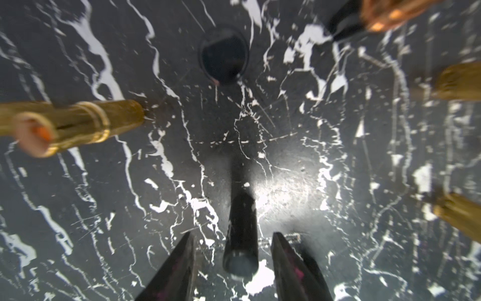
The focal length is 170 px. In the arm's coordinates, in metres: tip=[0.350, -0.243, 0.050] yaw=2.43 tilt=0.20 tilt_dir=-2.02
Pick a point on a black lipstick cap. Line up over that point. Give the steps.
Black lipstick cap: pixel (242, 242)
Spot straight below the gripper: (235, 242)
Offset right in the picture ~ 0.004 m
Offset up in the picture ~ 0.003 m
Picture right, in the arm's axes = (cos(yaw), sin(yaw)) = (cos(2.43), sin(2.43)) = (-0.757, 0.653)
Picture up, in the arm's axes = (-sin(yaw), cos(yaw)) = (-0.653, -0.757)
Move = offset right * picture right + offset up * picture up = 0.004 * (-0.757, 0.653) + 0.003 * (-0.653, -0.757) = (-0.005, 0.000) m
Goal = tip + move = (0.350, -0.243) + (-0.005, 0.000) = (0.345, -0.243) m
Length of the move = sqrt((-0.005)**2 + 0.000**2) = 0.005 m
Lined up already (within 0.02 m)? 0.005 < 0.02, so yes
